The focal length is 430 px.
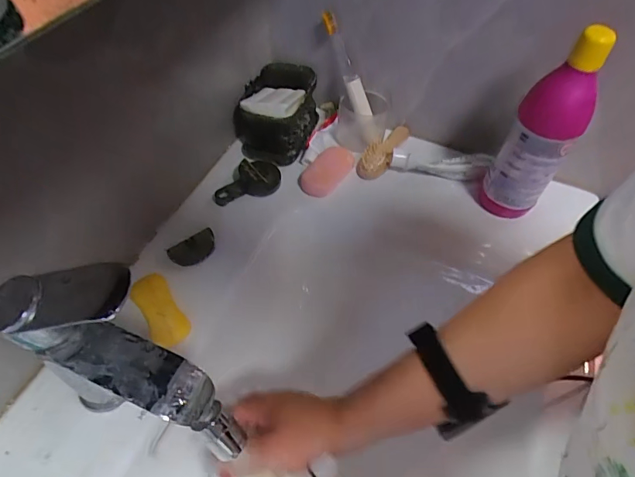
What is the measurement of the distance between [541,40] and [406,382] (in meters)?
0.425

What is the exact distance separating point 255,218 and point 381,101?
26.4cm

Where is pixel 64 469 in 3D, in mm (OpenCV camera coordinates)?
(-219, 200, 377)

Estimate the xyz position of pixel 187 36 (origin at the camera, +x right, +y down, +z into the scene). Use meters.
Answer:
(-0.178, -0.279, 0.598)

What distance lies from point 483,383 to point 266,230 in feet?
1.066

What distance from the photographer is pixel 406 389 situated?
35.3 cm

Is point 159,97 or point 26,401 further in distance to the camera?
point 159,97

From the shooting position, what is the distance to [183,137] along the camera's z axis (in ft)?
2.427

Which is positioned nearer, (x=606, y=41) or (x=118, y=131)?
(x=606, y=41)

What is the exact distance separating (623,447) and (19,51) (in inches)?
21.77

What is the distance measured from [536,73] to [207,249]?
46.5 cm

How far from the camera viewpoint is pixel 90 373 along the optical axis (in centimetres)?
29.9

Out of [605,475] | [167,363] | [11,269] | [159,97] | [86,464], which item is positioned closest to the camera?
[605,475]

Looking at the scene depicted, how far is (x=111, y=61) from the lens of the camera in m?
0.632

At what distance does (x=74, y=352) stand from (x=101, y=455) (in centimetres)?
14.3

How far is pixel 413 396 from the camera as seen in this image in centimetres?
35.0

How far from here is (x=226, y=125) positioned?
70.3 cm

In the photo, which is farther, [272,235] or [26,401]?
[272,235]

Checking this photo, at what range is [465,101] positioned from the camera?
591 mm

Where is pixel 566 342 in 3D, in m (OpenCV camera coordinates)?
(0.177, 0.074, 0.310)

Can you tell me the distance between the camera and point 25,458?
0.380m

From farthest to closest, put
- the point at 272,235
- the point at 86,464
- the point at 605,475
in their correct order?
the point at 272,235
the point at 86,464
the point at 605,475

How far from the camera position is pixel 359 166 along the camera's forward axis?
0.610 m
